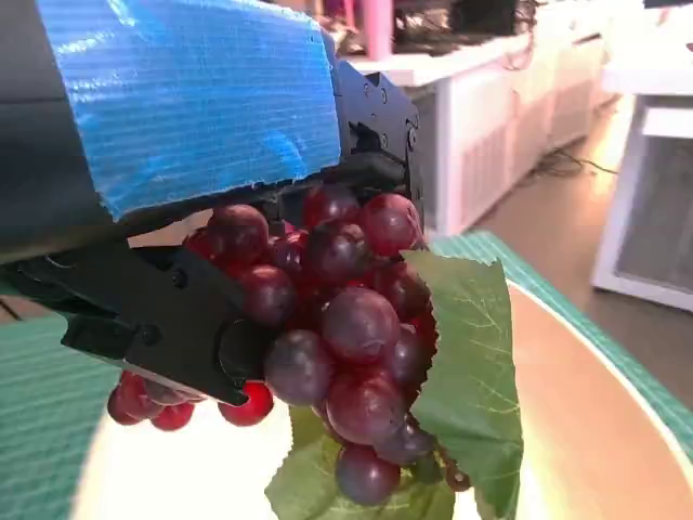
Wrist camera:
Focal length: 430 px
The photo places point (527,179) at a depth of 2.5 m.
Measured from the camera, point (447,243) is 0.4 m away.
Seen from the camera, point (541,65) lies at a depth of 2.2 m.
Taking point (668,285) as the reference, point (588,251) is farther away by 0.4 m.
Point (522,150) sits 2.3 m from the camera.
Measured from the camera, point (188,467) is 0.2 m away.
